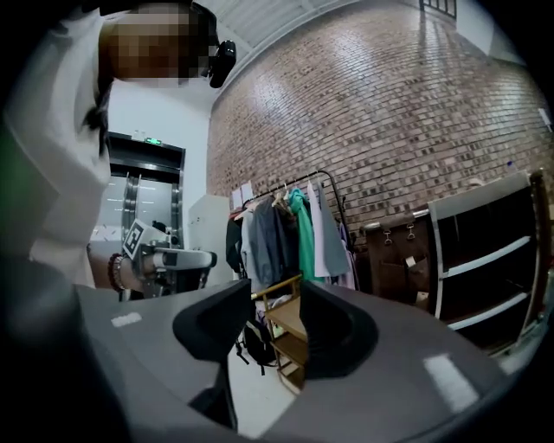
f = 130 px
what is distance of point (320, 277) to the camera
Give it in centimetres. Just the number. 69.5
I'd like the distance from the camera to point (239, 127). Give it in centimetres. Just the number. 201.6
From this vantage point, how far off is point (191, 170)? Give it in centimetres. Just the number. 250.0
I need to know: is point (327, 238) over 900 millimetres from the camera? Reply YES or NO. NO
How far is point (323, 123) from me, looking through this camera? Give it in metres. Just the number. 1.121
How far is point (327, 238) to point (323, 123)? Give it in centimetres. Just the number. 118.4
